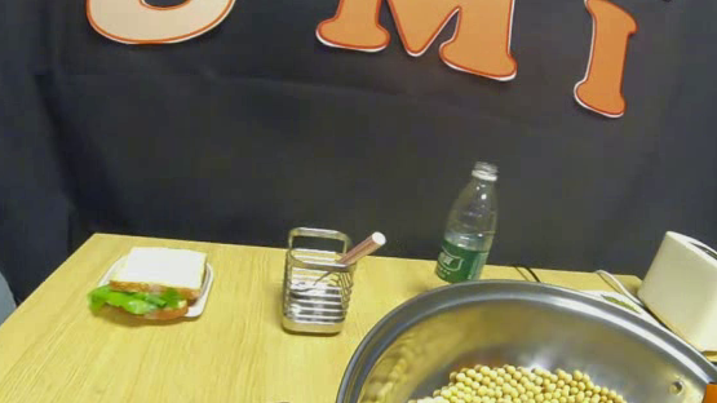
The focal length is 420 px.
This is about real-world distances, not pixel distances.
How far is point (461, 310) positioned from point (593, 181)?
2.324 feet

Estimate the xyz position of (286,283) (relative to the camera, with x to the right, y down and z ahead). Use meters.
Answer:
(-0.085, 0.110, 0.475)

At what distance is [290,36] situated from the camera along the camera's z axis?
0.639m

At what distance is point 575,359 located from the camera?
0.270 m

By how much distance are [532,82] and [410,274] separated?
0.463 meters

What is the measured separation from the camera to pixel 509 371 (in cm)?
26.2

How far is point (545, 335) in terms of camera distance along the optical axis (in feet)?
0.904

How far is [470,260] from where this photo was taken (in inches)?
20.25

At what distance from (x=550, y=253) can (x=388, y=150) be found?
1.446 feet

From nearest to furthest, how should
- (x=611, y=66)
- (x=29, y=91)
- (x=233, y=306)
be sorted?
1. (x=233, y=306)
2. (x=29, y=91)
3. (x=611, y=66)

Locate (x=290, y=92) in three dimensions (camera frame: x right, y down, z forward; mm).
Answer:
(-110, -214, 677)

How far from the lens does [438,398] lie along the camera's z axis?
23.0 cm

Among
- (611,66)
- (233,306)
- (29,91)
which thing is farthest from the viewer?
(611,66)

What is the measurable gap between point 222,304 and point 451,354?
0.330m

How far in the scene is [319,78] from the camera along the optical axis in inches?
26.56

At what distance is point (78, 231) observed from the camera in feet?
2.330

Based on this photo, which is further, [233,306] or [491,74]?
[491,74]

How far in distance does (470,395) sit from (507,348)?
54 mm

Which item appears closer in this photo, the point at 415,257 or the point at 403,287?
the point at 403,287

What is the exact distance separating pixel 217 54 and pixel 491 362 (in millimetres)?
641

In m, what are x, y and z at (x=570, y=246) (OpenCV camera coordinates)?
(0.475, 0.093, 0.830)

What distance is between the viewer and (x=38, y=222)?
64.7 cm

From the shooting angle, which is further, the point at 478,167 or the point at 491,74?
the point at 491,74
